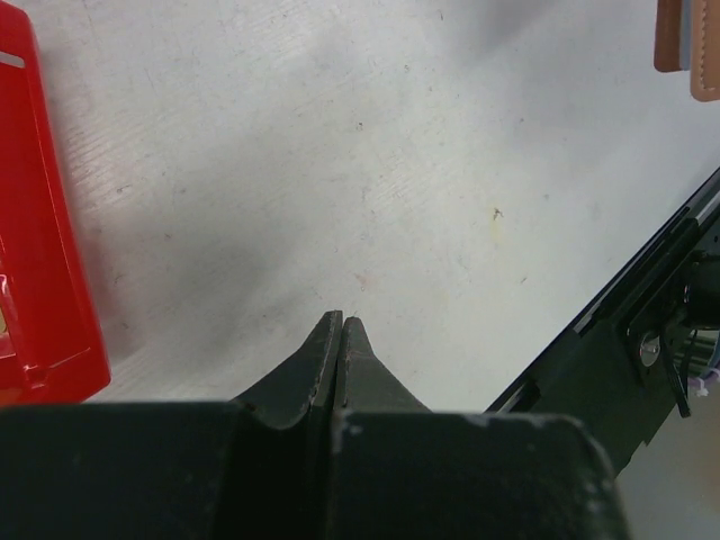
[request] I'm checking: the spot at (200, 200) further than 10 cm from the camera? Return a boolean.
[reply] True
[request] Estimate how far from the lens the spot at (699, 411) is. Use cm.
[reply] The camera is 43.0 cm from the spot at (699, 411).
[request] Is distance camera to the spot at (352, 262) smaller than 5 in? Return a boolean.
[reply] False
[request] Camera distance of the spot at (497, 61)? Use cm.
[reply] 26.0 cm, roughly.
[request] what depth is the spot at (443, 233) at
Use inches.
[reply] Roughly 10.0 in from the viewpoint.
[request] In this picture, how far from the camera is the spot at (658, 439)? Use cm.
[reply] Close to 39.5 cm.
